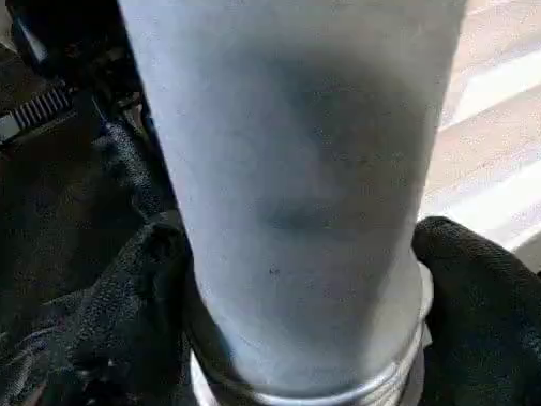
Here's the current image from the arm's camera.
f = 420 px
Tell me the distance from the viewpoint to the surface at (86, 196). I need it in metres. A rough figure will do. The surface at (86, 196) sits about 0.19 m away.
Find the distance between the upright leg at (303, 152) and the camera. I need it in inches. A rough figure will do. Somewhere near 2 in.
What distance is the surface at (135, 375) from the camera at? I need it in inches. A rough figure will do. 3 in.
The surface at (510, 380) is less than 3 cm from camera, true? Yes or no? no
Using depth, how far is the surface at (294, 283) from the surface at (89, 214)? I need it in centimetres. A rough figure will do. About 14 cm, straight-line.
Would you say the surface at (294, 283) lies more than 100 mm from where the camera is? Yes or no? no
